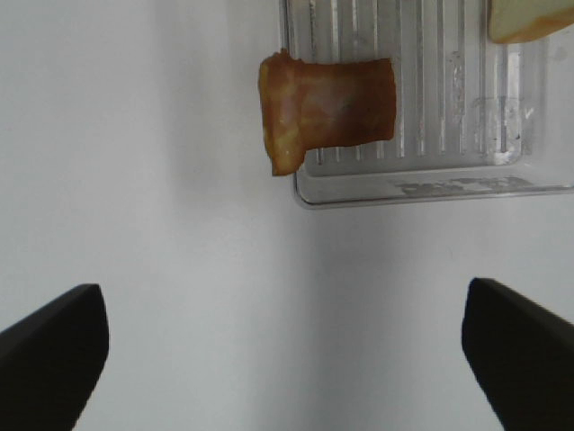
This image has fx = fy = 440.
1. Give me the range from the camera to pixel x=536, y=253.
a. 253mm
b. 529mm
a.
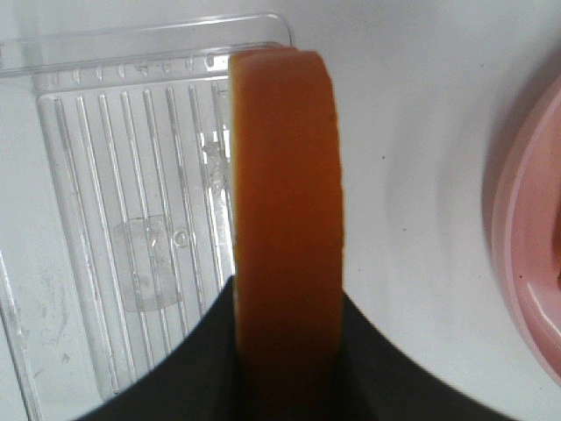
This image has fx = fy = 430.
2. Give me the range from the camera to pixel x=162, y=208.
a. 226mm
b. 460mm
a.
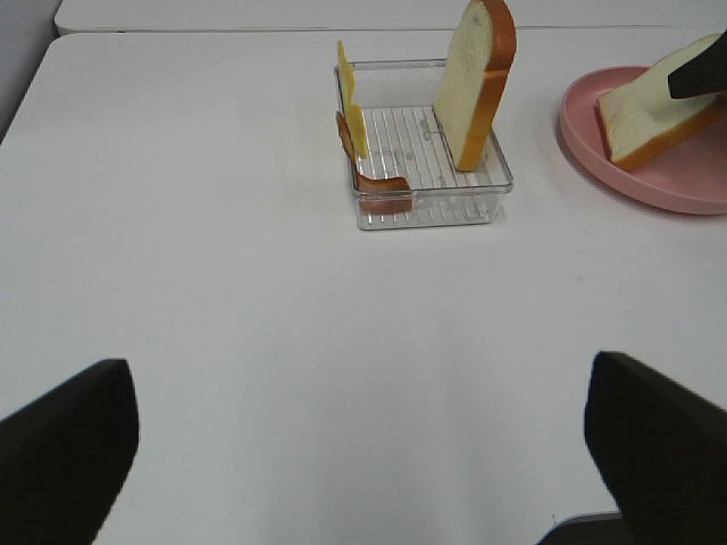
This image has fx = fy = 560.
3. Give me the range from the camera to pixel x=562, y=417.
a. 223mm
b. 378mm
b.
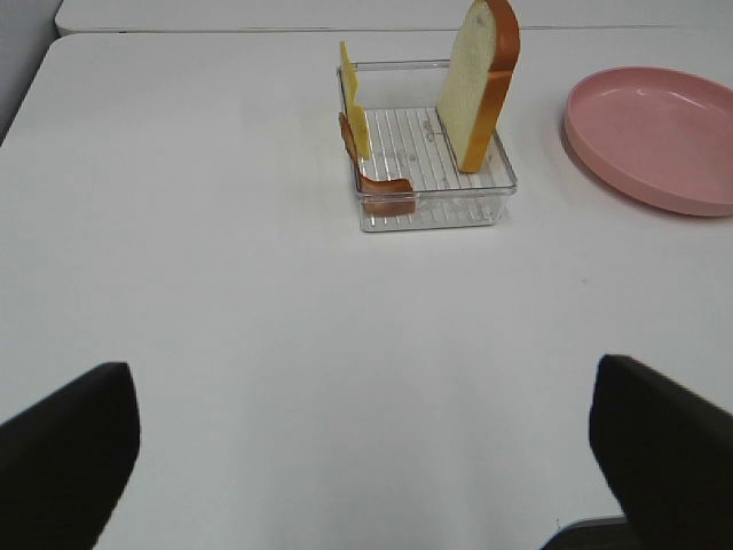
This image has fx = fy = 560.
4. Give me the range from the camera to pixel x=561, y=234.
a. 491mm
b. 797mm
a.
